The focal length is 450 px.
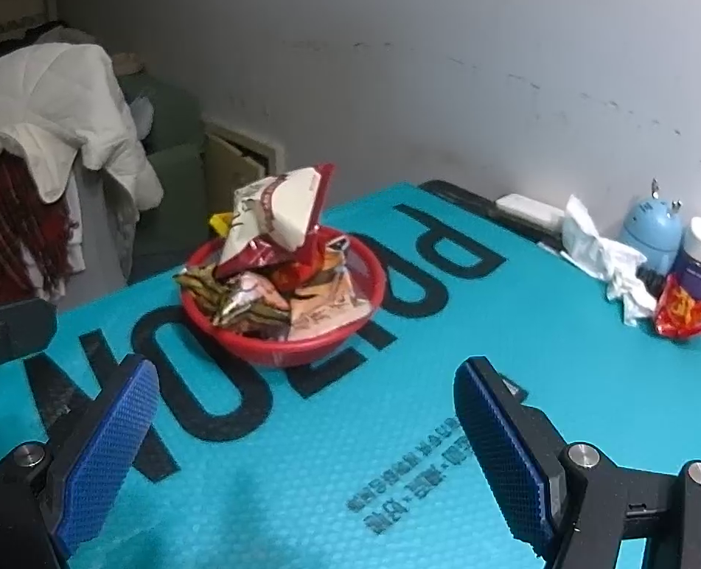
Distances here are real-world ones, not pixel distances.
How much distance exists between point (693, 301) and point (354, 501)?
43.5 cm

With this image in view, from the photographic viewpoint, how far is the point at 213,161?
121.6cm

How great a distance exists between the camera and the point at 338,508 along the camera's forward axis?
28.5 centimetres

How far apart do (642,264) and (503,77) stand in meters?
0.322

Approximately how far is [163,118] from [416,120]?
79.6cm

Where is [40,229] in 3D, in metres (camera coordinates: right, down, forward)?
(-0.569, -0.090, 0.693)

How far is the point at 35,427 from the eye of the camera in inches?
11.52

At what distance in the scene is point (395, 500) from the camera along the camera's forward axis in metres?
0.292

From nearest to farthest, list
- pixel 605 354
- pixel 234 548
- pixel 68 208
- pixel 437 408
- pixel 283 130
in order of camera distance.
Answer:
pixel 234 548 < pixel 437 408 < pixel 605 354 < pixel 68 208 < pixel 283 130

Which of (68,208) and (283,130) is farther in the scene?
(283,130)

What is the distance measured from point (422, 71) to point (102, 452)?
2.365ft

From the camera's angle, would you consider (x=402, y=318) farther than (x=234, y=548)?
Yes

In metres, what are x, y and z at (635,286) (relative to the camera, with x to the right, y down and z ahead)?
(0.321, 0.010, 0.439)

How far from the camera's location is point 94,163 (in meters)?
0.640

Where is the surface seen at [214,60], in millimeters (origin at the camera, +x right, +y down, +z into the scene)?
(-363, -608, 1086)

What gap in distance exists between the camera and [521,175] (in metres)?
0.628

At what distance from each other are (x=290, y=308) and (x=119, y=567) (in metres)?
0.238

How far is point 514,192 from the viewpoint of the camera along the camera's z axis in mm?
650

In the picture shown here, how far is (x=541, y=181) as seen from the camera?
60.7cm

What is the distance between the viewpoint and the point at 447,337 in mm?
423

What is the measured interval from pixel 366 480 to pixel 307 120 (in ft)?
2.616

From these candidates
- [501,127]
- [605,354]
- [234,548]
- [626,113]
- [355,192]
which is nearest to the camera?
[234,548]

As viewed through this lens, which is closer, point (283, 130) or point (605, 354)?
point (605, 354)
